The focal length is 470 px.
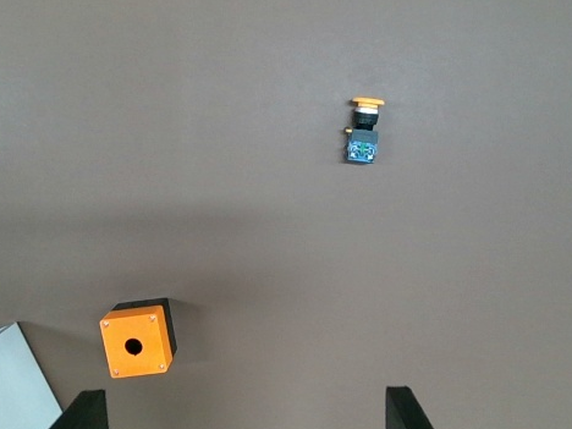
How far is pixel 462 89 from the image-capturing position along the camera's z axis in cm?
59.7

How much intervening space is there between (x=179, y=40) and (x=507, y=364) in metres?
0.615

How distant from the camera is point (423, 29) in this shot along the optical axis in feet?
1.919

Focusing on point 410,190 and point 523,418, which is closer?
point 410,190

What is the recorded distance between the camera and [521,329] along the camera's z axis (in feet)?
2.124

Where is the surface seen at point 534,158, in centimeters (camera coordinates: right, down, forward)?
(32.0, -7.2, 61.2)

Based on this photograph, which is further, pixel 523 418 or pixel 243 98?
pixel 523 418

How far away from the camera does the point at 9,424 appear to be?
0.546 metres

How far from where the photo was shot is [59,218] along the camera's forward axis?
0.614 metres

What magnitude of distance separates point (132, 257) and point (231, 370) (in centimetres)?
20.7

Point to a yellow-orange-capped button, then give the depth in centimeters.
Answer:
[363,131], 57.4 centimeters

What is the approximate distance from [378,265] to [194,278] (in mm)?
245

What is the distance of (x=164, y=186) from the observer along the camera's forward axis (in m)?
0.611

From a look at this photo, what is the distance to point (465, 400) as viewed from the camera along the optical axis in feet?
2.174

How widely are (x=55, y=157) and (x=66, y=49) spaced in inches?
5.30

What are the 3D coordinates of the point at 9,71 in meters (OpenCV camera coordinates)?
(-0.347, -0.179, 0.585)

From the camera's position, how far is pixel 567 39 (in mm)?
589
